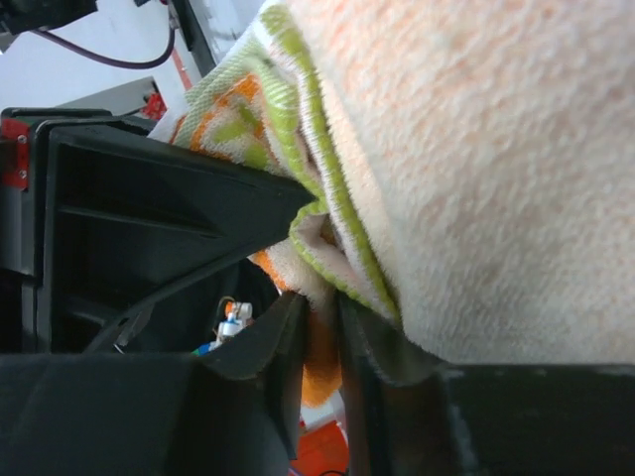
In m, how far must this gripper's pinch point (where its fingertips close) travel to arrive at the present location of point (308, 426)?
1.139

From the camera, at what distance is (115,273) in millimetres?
140

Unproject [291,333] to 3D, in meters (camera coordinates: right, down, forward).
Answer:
(-0.008, 0.022, 0.095)

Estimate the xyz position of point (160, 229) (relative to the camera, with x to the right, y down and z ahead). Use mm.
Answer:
(-56, -5, 133)

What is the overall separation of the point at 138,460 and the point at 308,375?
0.325 feet

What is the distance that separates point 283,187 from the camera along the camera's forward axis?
0.124 meters

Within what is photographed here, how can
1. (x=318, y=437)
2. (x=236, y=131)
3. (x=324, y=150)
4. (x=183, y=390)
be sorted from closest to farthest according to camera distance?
(x=183, y=390) → (x=324, y=150) → (x=236, y=131) → (x=318, y=437)

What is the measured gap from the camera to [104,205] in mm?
124

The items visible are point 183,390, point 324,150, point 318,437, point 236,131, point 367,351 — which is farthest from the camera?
point 318,437

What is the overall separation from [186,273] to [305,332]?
4.9 centimetres

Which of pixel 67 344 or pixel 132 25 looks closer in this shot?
pixel 67 344

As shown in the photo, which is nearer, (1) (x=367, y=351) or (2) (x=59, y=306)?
(1) (x=367, y=351)

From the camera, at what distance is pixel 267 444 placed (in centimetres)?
6.4

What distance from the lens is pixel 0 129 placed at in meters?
0.110

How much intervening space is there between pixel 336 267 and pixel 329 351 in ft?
0.097

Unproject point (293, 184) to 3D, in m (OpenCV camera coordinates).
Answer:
(-0.010, -0.019, 0.125)

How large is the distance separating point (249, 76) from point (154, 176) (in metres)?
0.045

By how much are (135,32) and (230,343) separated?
199.9cm

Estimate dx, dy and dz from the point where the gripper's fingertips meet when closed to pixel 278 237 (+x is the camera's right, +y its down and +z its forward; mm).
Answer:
(-14, -20, -20)

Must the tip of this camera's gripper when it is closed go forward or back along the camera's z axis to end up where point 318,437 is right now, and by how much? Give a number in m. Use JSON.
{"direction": "forward", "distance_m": 0.966}

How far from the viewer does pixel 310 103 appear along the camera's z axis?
9.9 centimetres

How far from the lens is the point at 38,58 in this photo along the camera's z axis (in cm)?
165.9

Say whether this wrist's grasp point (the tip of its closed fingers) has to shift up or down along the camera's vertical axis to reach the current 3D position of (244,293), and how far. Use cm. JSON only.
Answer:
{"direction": "down", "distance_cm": 11.5}

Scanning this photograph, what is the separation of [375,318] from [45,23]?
1.347 ft

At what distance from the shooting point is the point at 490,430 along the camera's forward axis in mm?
30

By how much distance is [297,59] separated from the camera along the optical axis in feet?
0.311

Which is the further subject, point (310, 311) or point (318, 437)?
point (318, 437)
